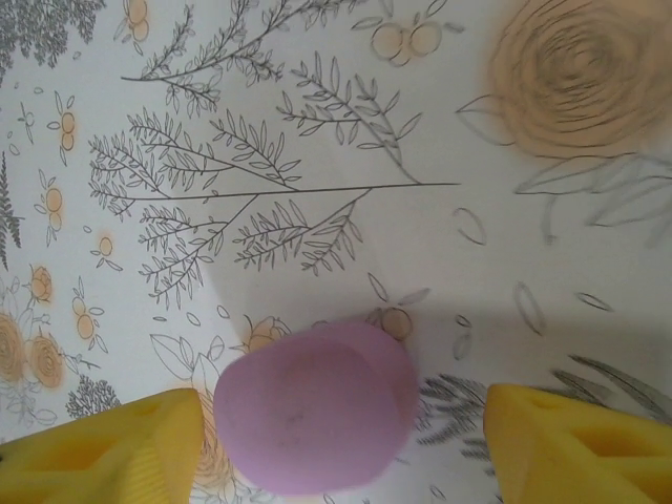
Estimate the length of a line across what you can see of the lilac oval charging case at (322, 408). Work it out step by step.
Physical size ≈ 5.9 cm
Edges: (217, 435), (418, 385)
Size in the image = sqrt((418 - 217)^2 + (435 - 385)^2) = 207 px
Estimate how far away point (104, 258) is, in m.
0.177
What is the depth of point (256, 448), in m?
0.108
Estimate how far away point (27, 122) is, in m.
0.196
